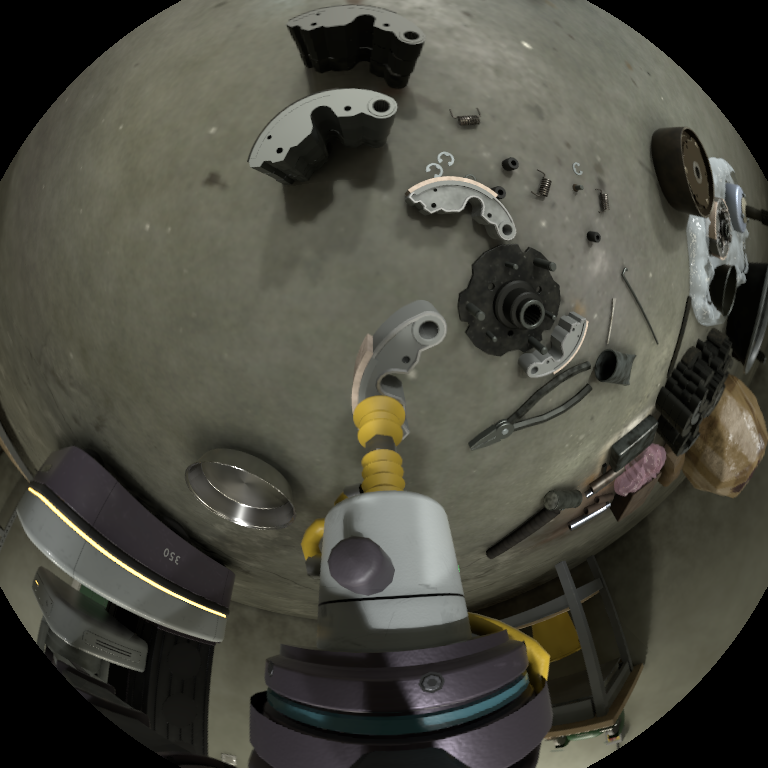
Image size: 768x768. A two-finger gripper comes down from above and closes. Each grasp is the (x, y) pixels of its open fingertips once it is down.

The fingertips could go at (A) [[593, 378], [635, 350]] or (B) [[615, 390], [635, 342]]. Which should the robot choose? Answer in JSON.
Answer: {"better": "B", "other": "slips"}

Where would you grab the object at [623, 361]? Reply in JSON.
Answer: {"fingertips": [[608, 385], [628, 343]]}

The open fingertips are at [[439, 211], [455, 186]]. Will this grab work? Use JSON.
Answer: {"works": false, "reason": "too_narrow"}

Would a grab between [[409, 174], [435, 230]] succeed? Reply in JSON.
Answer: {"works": true}

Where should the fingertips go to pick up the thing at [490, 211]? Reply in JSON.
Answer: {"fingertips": [[453, 230], [469, 170]]}

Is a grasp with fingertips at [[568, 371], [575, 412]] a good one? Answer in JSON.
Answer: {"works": false, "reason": "finger_hits_object"}

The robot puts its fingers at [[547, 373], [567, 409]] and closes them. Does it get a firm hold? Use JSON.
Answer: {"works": true}

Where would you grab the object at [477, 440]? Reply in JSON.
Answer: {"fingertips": [[532, 378], [543, 426]]}

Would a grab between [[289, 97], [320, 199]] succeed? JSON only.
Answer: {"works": true}

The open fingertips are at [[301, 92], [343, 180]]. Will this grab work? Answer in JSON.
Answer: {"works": true}

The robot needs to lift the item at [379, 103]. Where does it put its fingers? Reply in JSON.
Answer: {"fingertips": [[313, 88], [336, 186]]}

